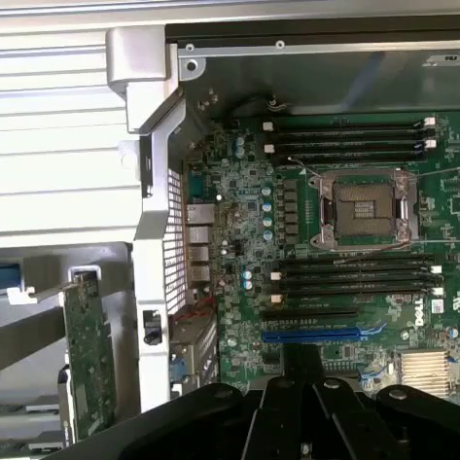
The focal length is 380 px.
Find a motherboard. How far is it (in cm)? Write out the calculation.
Position in the image: (352, 235)
Edge pixels: (349, 115), (350, 378)
Size in the image = √((350 - 349)² + (378 - 115)²) = 263 px
Physical size ≈ 24.7 cm
Depth = focal length · physical size / size in the image = 380 · 24.7 / 263 = 35.7 cm
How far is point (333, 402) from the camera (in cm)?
9.7
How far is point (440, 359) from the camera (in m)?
0.36
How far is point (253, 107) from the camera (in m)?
0.33
